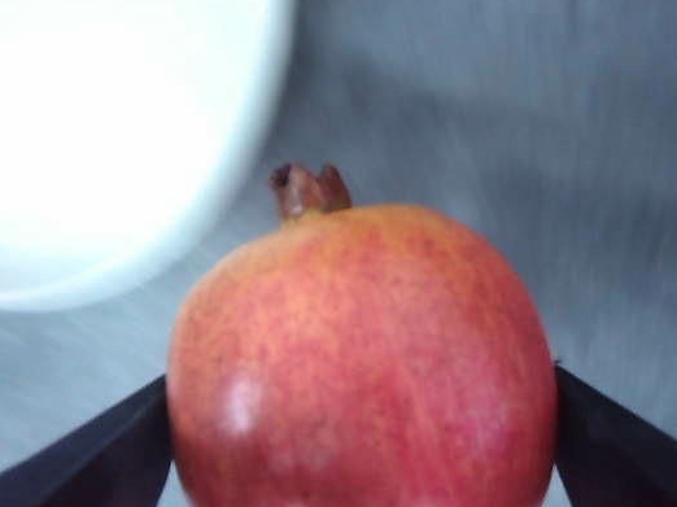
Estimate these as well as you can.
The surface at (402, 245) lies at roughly 0.10 metres from the camera.
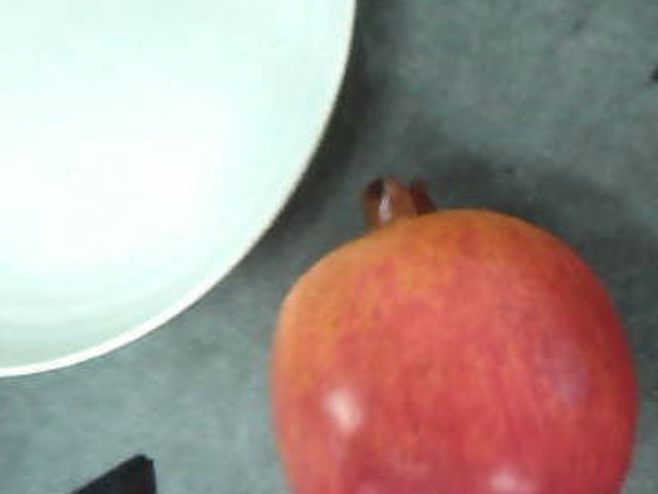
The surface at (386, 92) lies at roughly 0.23 metres from the camera.
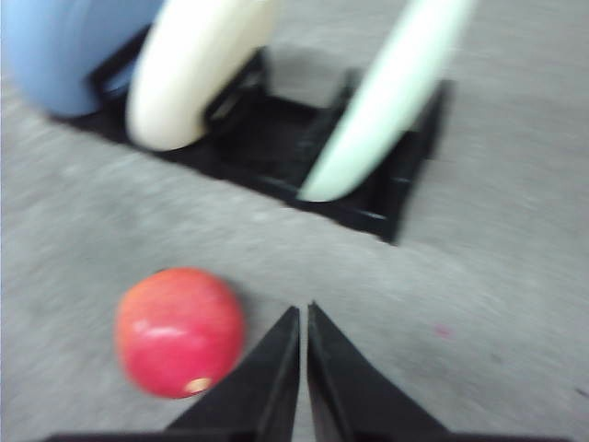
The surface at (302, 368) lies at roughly 0.27 metres from the camera.
